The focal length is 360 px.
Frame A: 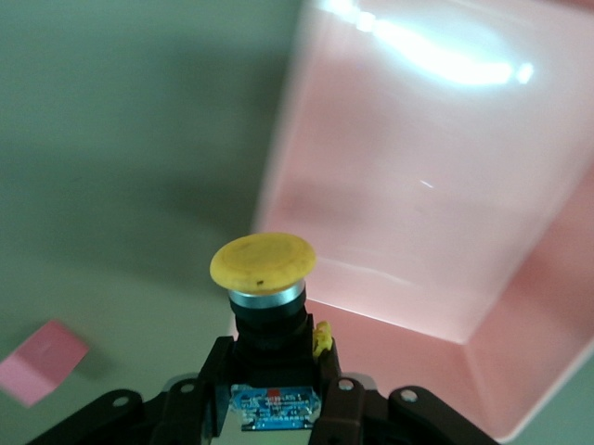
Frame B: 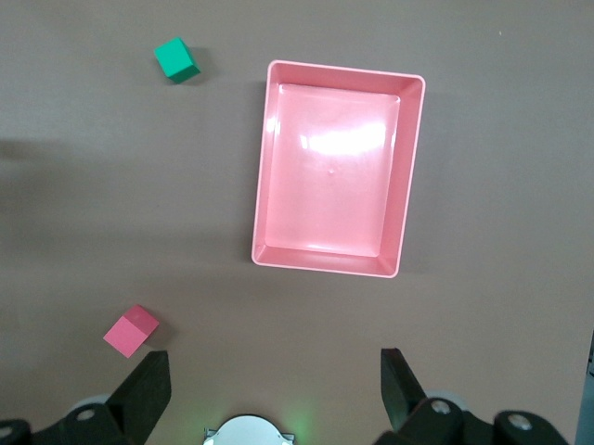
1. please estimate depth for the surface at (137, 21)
~62.7 cm
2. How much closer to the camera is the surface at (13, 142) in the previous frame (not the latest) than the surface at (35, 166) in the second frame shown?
32.7 cm
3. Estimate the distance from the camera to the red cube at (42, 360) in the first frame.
~40.3 cm
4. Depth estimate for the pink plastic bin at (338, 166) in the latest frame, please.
~66.3 cm
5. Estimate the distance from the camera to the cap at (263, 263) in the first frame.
~13.0 cm
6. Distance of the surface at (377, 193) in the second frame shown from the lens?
~66.8 cm
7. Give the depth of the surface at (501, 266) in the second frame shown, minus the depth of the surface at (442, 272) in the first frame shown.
34.6 cm
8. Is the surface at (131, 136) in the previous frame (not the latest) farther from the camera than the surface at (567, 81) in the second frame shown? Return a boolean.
false
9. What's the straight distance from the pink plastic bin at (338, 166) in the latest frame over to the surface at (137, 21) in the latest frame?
~43.8 cm
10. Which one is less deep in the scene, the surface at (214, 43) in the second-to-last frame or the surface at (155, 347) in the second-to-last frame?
the surface at (214, 43) in the second-to-last frame
